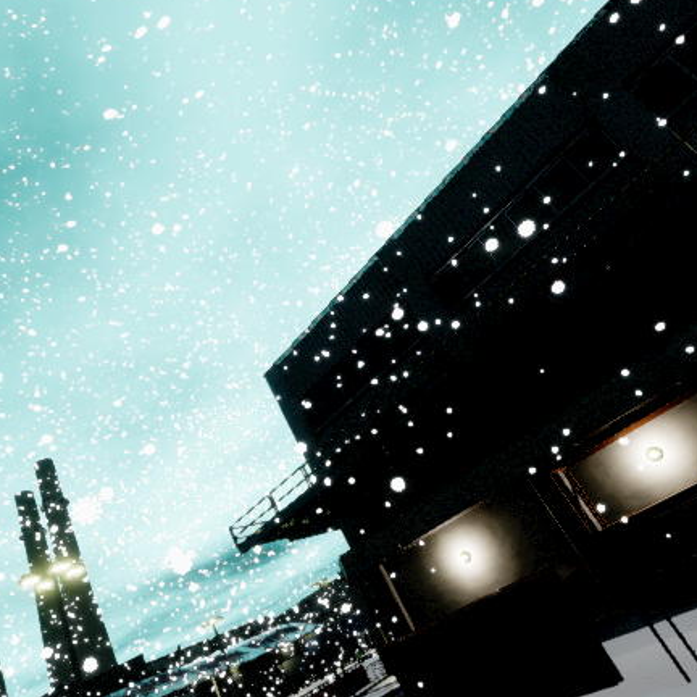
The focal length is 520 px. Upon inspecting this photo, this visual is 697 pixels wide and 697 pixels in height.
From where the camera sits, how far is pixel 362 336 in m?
22.1

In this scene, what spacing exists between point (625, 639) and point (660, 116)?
47.3 feet

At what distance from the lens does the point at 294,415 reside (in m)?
23.7

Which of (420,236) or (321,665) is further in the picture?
(321,665)

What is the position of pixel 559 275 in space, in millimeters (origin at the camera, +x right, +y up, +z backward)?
(6641, 2217, -17677)

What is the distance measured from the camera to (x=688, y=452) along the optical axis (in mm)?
14938

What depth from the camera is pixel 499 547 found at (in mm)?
17576

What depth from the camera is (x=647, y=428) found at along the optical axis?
15.6 metres

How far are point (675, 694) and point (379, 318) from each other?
16.1 meters

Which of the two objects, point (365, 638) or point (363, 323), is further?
point (365, 638)

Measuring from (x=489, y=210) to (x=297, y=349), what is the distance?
1003 centimetres

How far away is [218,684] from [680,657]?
2589 inches

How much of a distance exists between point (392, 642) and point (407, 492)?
9.94 meters

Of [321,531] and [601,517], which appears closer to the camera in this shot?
[601,517]

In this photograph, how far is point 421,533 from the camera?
58.7 feet

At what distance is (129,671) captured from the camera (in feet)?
158

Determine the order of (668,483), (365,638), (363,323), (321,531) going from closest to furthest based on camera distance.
1. (668,483)
2. (363,323)
3. (321,531)
4. (365,638)

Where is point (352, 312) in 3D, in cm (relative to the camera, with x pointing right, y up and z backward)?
(6, 143, -2257)

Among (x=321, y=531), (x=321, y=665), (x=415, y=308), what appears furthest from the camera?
(x=321, y=665)

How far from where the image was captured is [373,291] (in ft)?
72.3

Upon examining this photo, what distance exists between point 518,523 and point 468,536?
1897 millimetres

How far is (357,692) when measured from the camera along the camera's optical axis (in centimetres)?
2532

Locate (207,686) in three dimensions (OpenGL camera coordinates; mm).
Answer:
(-17495, -41744, -57702)
